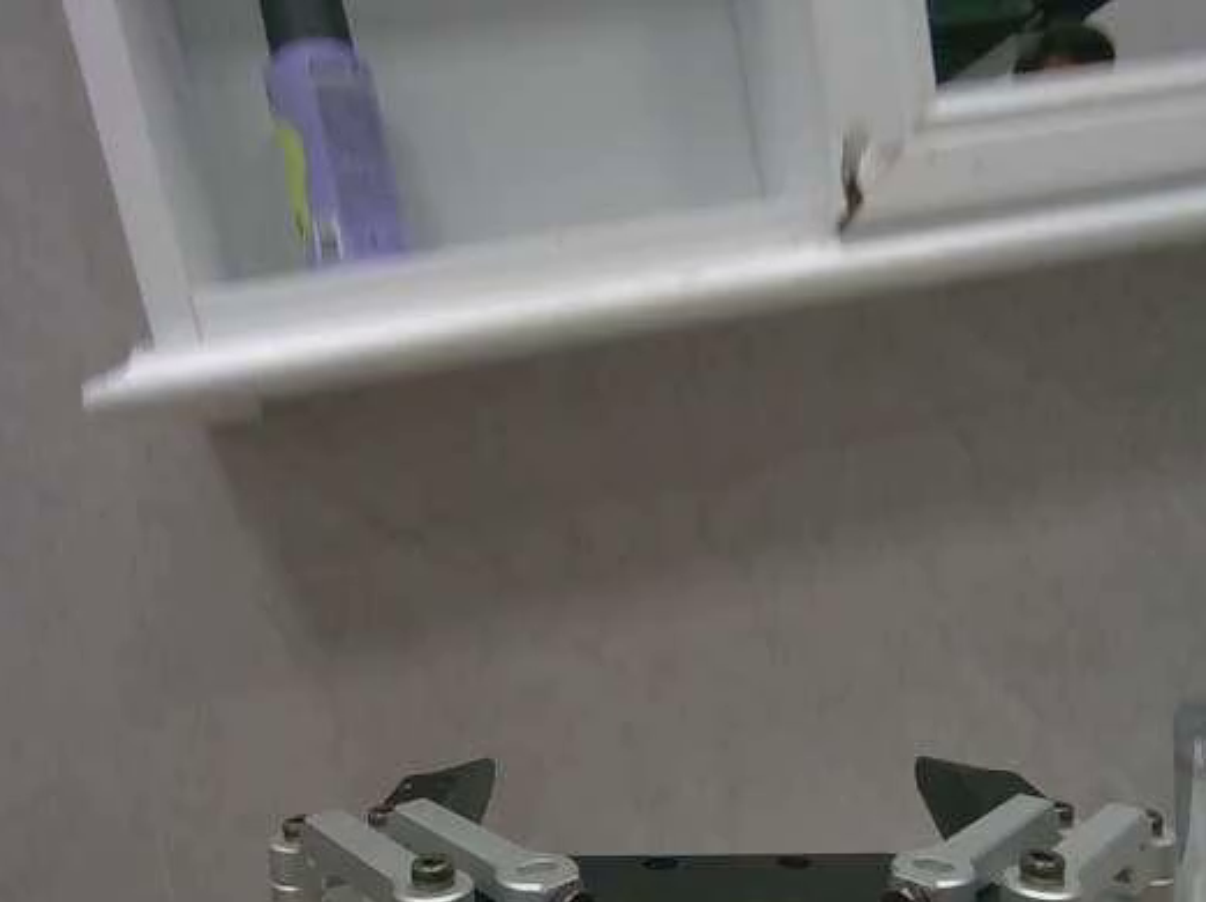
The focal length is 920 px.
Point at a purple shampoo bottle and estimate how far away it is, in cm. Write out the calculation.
Pixel: (332, 149)
Opposite edges: (281, 138), (378, 116)
Size in pixels = sqrt((378 - 281)^2 + (138 - 116)^2) = 99 px
Actual size ≈ 4.0 cm
Distance = focal length * actual size / size in pixels = 920 * 4.0 / 99 = 37.2 cm
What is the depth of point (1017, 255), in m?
0.388
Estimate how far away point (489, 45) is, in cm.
44.3
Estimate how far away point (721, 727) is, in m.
0.514
